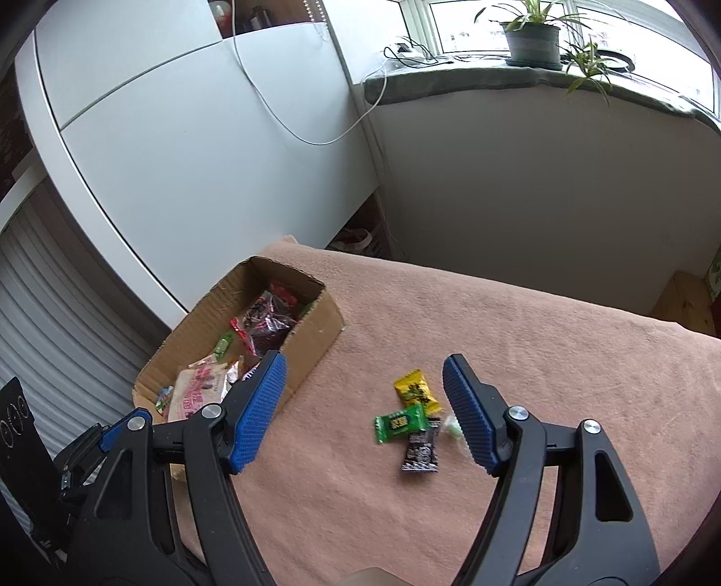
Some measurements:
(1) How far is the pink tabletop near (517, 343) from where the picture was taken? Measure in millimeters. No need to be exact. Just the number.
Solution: 237
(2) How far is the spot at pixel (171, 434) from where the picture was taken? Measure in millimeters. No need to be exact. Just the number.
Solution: 62
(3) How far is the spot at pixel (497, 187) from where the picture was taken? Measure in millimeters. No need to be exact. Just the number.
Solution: 603
